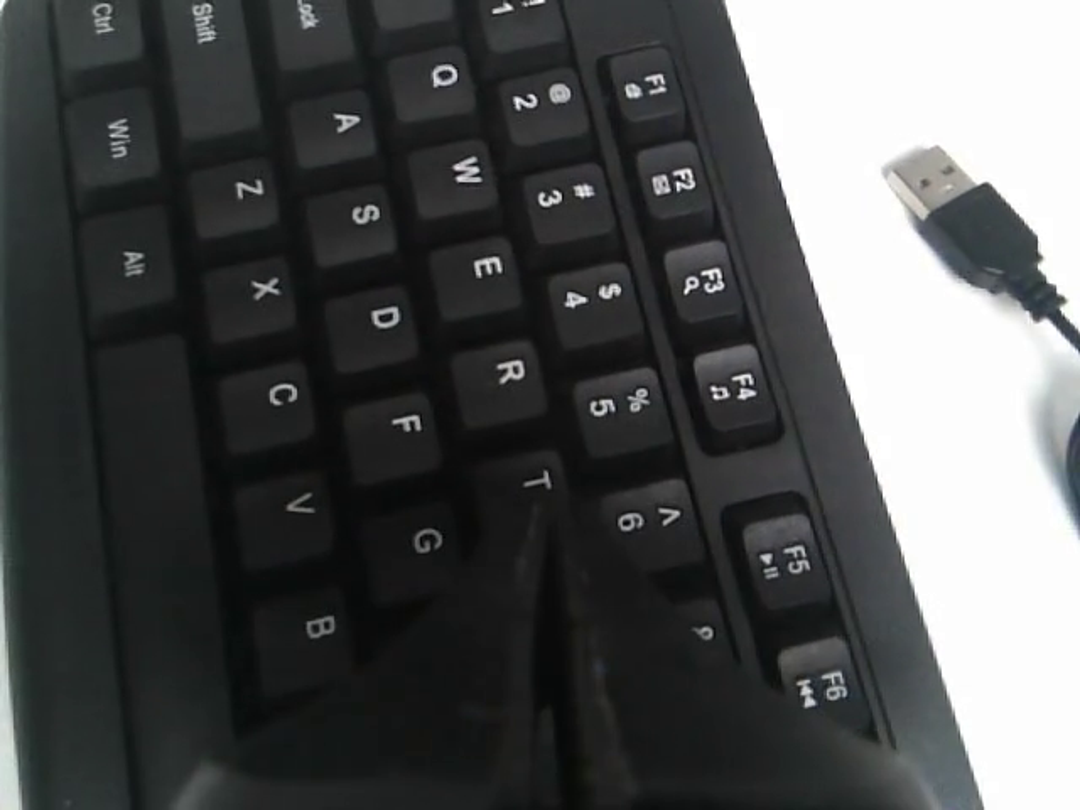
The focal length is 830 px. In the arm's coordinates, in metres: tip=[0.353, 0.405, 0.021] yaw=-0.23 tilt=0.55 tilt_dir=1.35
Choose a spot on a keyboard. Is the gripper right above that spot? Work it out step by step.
Keyboard: at (365, 270)
Going straight down, the gripper lands at: (547, 598)
Gap right in the picture ≈ -0.032 m
Gap up in the picture ≈ 0.054 m
Picture right, in the arm's axes = (cos(yaw), sin(yaw)) = (cos(-0.23), sin(-0.23)) = (0.974, -0.228)
Picture up, in the arm's axes = (-sin(yaw), cos(yaw)) = (0.228, 0.974)
Move = gap right × picture right + gap up × picture up = -0.032 × (0.974, -0.228) + 0.054 × (0.228, 0.974) = (-0.019, 0.060) m
Target = tip + move = (0.353, 0.405) + (-0.019, 0.060) = (0.334, 0.465) m
Length of the move = √((-0.019)² + 0.060²) = 0.063 m
Lined up (within 0.02 m)? 0.063 ≥ 0.02, so no
